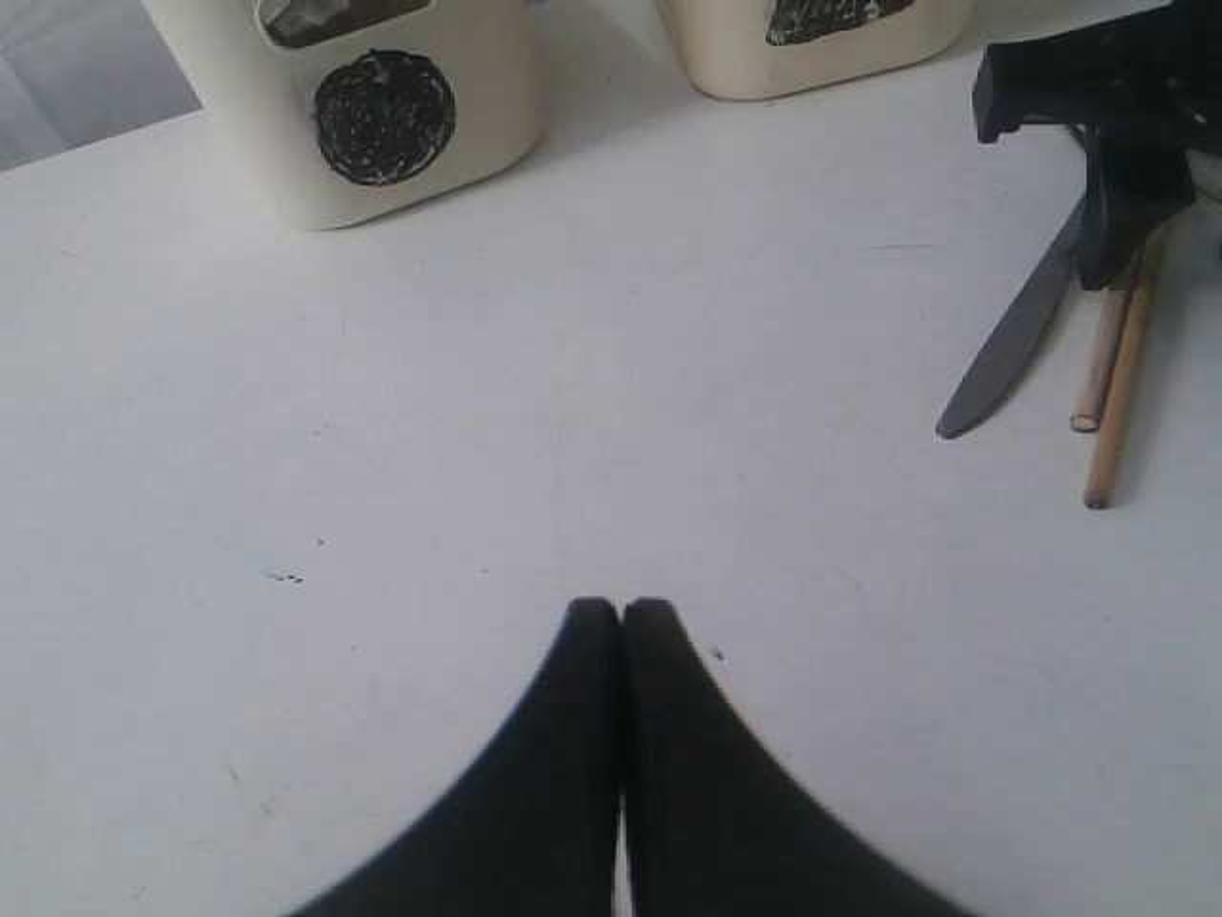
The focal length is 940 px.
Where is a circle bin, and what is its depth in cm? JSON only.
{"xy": [382, 96], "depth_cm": 44.0}
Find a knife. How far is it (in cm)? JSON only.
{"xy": [1012, 335], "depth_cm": 33.7}
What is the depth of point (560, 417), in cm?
35.3
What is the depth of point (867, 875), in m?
0.063
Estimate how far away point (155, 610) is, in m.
0.320
